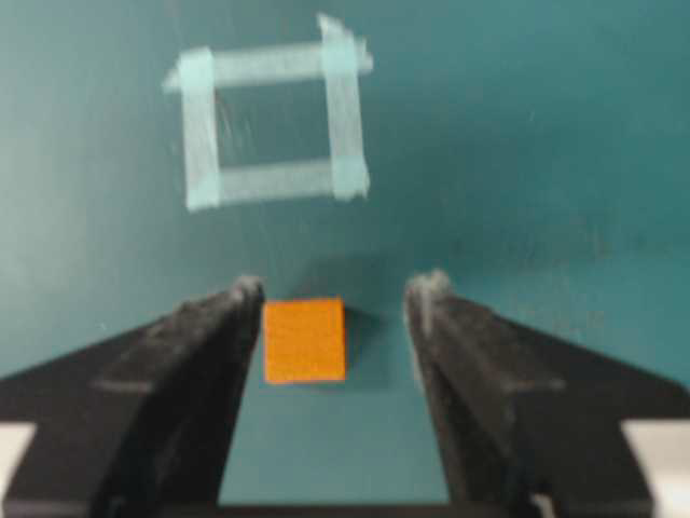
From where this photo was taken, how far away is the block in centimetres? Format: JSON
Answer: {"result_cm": 21.4}
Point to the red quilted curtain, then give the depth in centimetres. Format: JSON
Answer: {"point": null, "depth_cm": null}
